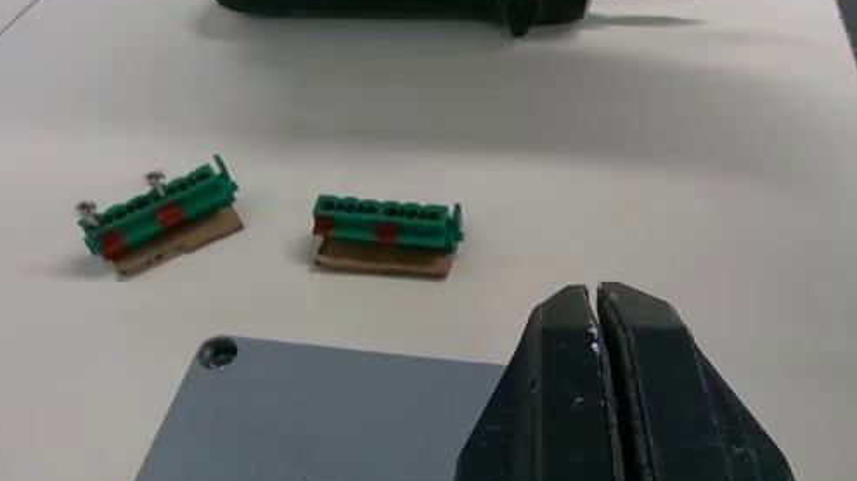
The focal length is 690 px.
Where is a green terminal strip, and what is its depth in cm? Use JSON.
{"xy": [130, 224], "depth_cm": 21.9}
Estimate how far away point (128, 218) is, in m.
0.22
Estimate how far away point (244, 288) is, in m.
0.22
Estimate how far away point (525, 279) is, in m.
0.23
